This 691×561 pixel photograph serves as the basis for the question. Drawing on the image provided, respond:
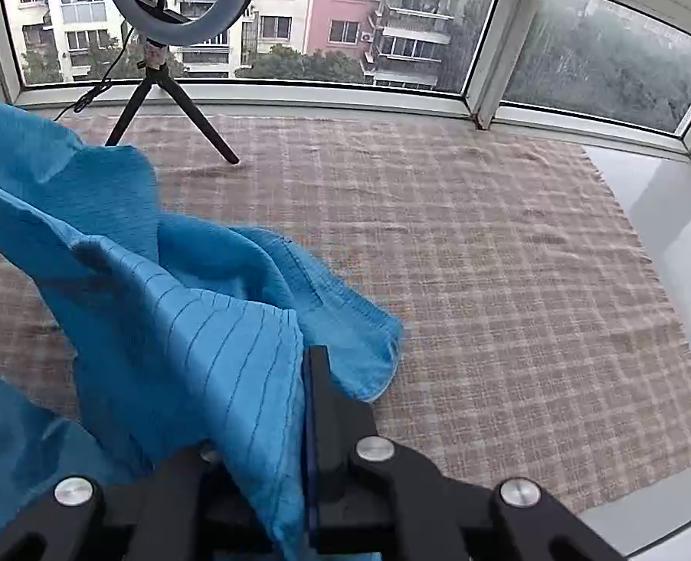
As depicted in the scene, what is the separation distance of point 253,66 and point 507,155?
493 millimetres

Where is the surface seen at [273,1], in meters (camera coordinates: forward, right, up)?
(0.671, -0.111, 0.457)

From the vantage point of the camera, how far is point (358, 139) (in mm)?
763

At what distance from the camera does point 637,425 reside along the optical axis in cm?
54.1

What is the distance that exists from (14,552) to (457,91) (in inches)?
37.83

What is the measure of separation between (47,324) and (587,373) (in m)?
0.696

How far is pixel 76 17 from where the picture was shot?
63.8cm

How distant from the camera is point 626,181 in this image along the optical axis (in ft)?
2.840

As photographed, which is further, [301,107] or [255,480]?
[301,107]

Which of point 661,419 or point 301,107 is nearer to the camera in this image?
point 661,419

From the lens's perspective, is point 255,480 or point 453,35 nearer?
point 255,480

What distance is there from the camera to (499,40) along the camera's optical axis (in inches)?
28.62

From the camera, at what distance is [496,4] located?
2.270ft

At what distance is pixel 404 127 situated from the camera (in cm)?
80.8

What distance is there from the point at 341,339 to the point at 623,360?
421mm

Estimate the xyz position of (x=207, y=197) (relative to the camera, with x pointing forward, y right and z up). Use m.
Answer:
(0.637, -0.194, 0.117)

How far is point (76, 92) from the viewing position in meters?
0.728

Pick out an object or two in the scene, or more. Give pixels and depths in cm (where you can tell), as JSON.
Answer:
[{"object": "checked mat", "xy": [489, 275], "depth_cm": 64.1}, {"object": "blue garment", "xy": [113, 275]}]
